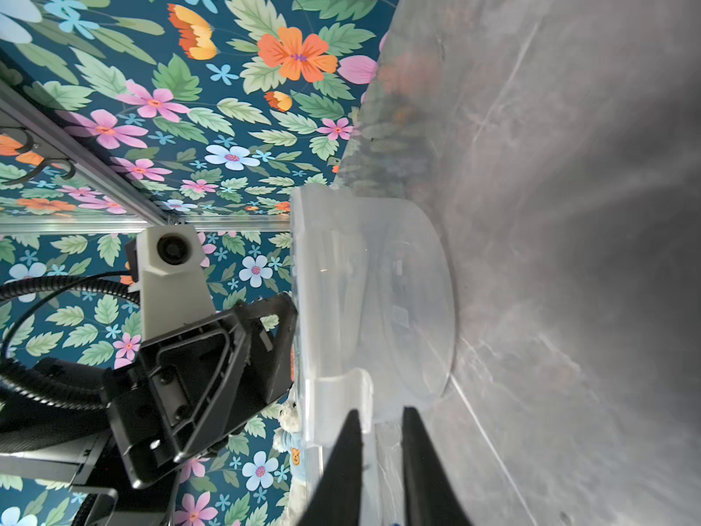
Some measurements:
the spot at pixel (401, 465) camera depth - 7.0 cm.
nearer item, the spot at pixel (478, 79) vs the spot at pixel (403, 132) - The spot at pixel (478, 79).
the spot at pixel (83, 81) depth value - 35.6 cm.
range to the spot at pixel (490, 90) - 12.9 cm.
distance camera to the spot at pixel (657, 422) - 7.4 cm.
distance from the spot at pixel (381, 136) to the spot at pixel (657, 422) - 24.4 cm.
